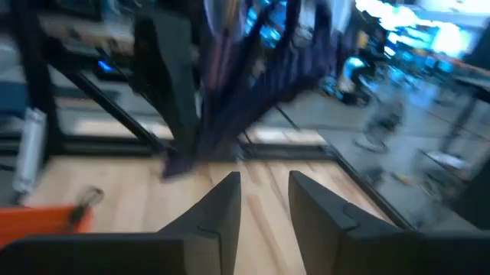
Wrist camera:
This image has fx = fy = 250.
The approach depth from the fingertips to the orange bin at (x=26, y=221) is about 0.175 m.
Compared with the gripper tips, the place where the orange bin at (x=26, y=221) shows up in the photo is lower.
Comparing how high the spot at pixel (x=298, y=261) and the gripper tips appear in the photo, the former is lower.
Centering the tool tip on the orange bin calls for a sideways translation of 0.302 m to the left.
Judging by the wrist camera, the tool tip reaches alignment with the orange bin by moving down.
